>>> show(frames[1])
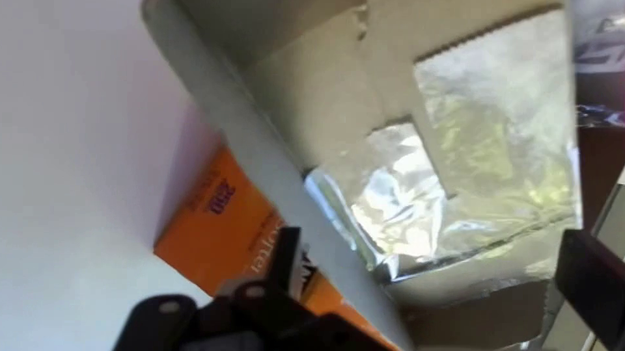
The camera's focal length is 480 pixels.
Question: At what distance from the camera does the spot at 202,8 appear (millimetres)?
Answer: That's 125 millimetres.

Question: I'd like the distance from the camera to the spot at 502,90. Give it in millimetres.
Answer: Its depth is about 163 millimetres.

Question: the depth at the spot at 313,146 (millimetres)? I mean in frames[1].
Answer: Maybe 168 millimetres.

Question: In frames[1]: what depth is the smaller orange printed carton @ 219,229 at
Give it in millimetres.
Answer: The depth is 289 millimetres.

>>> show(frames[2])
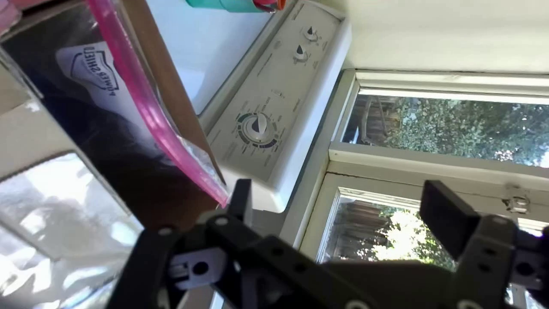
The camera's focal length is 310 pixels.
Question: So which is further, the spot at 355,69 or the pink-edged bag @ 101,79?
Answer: That would be the spot at 355,69.

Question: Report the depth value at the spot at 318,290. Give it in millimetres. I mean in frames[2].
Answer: Roughly 74 millimetres from the viewpoint.

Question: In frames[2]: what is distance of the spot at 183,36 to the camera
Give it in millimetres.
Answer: The depth is 557 millimetres.

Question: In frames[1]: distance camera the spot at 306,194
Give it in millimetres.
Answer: That's 174 millimetres.

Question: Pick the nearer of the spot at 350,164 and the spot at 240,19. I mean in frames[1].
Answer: The spot at 240,19, it seems.

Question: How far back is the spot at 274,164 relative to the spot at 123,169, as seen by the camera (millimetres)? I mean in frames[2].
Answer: I'd say 304 millimetres.

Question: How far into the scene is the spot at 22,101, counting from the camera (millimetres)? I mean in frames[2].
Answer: I'd say 161 millimetres.

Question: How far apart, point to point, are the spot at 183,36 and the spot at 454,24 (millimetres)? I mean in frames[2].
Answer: The distance is about 848 millimetres.

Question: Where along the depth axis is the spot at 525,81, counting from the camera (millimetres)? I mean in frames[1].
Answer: Maybe 162 millimetres.

